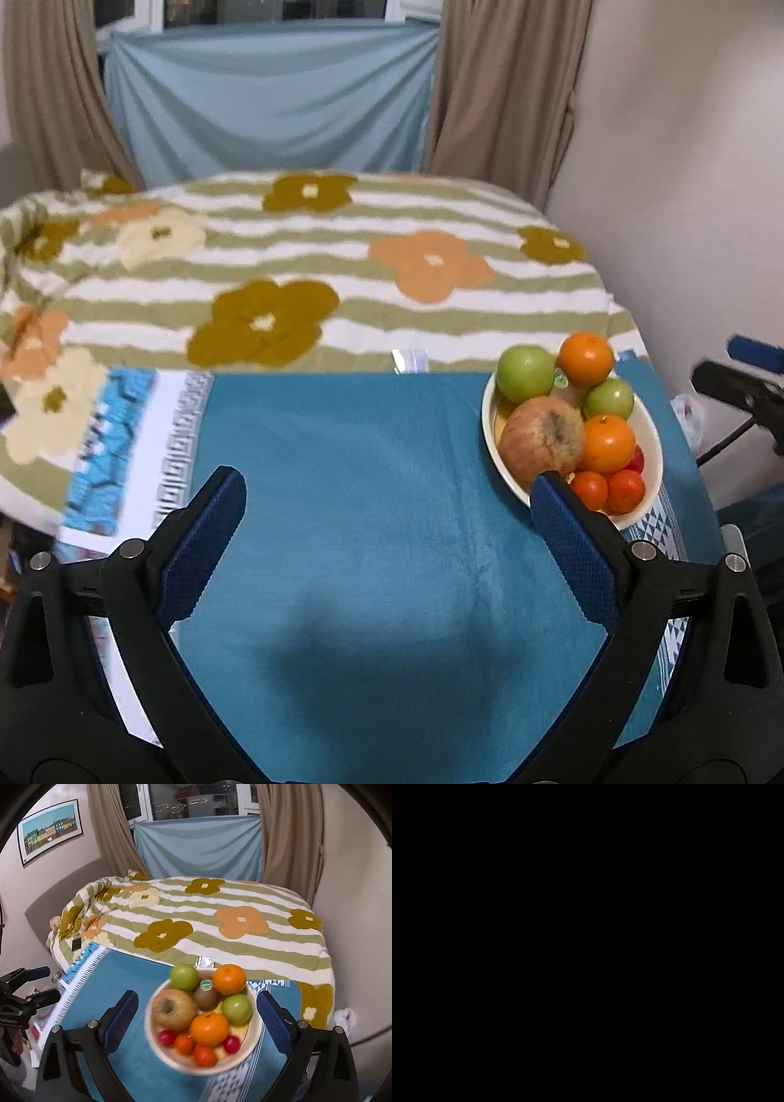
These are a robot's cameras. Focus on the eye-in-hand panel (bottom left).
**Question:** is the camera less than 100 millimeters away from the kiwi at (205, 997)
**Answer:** no

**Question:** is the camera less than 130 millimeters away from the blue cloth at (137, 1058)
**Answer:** no

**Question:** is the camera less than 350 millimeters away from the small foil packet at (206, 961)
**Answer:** no

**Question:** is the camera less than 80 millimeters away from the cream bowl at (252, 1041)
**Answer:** no

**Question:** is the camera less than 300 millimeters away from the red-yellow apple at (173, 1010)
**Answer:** yes

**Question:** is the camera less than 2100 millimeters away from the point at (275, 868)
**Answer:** yes

